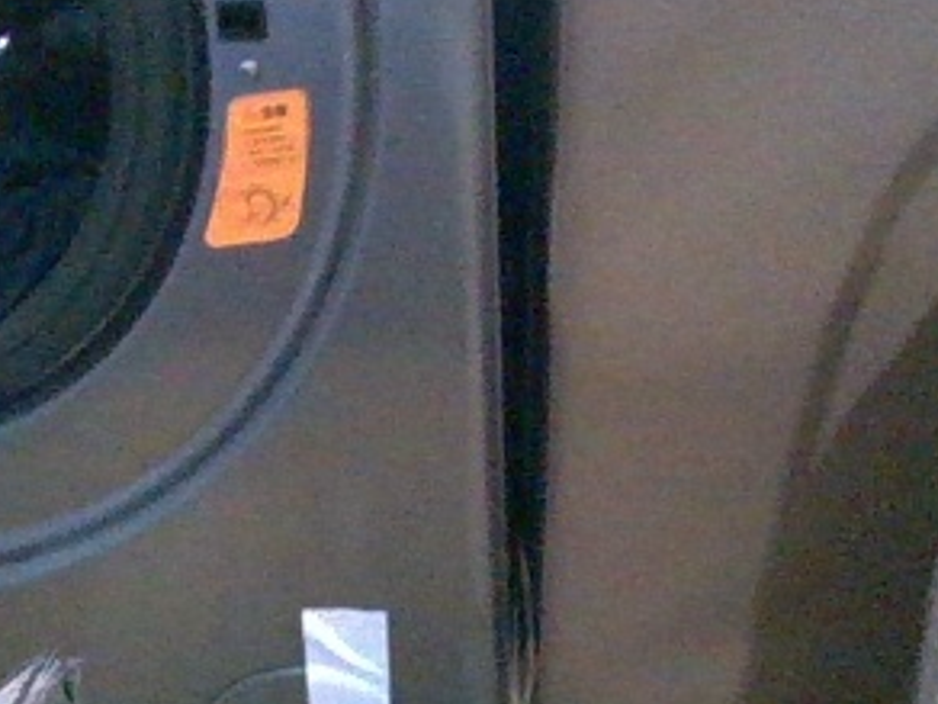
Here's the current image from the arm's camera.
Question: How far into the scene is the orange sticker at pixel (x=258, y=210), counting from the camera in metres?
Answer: I'd estimate 0.411 meters.

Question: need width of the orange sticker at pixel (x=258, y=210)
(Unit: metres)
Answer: 0.028 meters wide.

